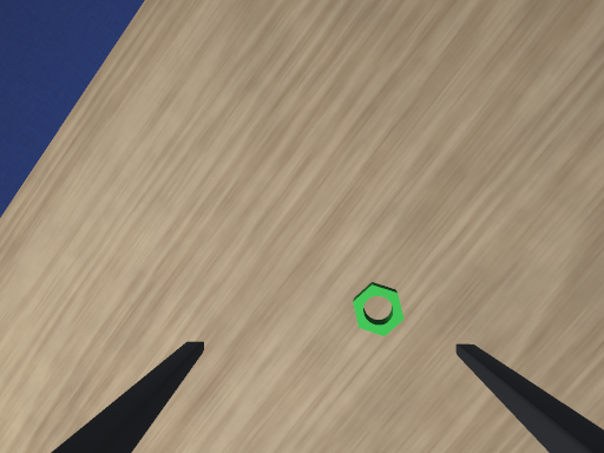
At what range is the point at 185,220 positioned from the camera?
361 millimetres

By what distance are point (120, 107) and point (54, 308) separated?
0.743ft

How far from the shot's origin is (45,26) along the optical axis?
4.042 feet

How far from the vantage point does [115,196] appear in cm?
37.7

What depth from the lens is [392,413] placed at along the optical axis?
12.55 inches

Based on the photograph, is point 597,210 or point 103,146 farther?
point 103,146

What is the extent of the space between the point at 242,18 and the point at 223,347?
1.064ft

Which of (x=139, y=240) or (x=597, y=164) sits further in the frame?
(x=139, y=240)

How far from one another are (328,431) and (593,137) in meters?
0.339

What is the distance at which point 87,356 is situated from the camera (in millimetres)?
378

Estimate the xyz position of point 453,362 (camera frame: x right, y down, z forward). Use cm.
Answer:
(13.1, 11.8, 31.0)

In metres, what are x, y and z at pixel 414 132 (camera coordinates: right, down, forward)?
(0.101, -0.084, 0.322)

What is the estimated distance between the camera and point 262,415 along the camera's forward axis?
34.1 cm

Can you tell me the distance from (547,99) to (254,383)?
362 millimetres

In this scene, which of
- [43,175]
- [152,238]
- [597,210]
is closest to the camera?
[597,210]

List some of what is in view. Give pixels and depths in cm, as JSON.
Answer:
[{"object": "nut", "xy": [378, 323], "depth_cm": 30.8}]

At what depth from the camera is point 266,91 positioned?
0.349m

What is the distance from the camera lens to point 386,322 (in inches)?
11.96
